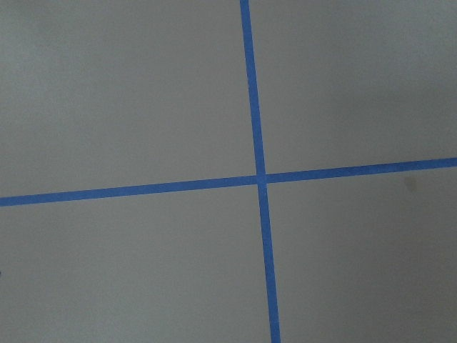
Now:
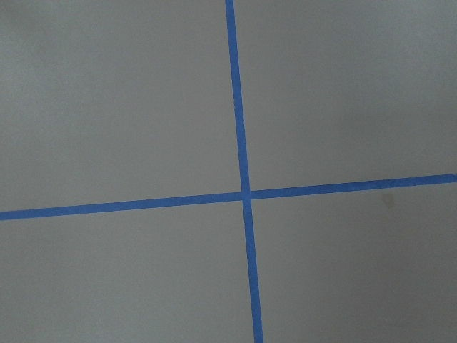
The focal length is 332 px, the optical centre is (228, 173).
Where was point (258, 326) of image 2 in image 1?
[274, 313]
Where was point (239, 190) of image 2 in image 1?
[254, 174]
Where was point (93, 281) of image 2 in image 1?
[102, 268]
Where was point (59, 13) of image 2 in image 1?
out of view
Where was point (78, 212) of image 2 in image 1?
[86, 197]
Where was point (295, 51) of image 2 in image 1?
[312, 27]
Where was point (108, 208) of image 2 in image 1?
[118, 192]
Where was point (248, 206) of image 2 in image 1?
[264, 189]
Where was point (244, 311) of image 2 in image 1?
[260, 299]
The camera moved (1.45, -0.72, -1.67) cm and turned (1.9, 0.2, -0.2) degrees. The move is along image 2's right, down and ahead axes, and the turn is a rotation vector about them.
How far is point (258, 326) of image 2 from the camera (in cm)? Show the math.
In image 1: (274, 313)
Lens distortion: small
Without the rotation = (274, 313) rotated by (-1.9, -0.2, 0.2) degrees = (273, 326)
Disparity in x = 273 - 258 = 15 px
Pixels from centre = 273 - 228 = 45 px
Depth = (focal length * move right - pixels from centre * move ahead) / disparity = (332 * 1.45 - 45 * (-1.67)) / 15 = (481.4 - (-75.15)) / 15 = 556.55 / 15 = 37.1 cm
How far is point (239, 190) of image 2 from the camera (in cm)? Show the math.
In image 1: (254, 174)
Lens distortion: small
Without the rotation = (254, 174) rotated by (-1.9, -0.2, 0.2) degrees = (253, 185)
Disparity in x = 253 - 239 = 14 px
Pixels from centre = 253 - 228 = 25 px
Depth = (focal length * move right - pixels from centre * move ahead) / disparity = (332 * 1.45 - 25 * (-1.67)) / 14 = (481.4 - (-41.75)) / 14 = 523.15 / 14 = 37.4 cm
